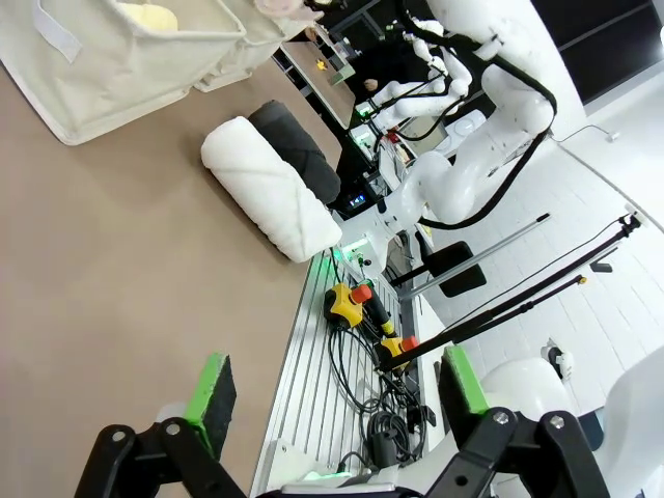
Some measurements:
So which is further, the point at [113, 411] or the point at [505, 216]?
The point at [505, 216]
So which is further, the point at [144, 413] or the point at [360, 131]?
The point at [360, 131]
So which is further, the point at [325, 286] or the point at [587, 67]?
The point at [587, 67]
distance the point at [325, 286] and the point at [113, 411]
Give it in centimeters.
Around 69.3cm
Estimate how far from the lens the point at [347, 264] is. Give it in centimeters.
Around 103.7cm
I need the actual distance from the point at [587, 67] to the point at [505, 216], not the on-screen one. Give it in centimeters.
Around 218.6cm
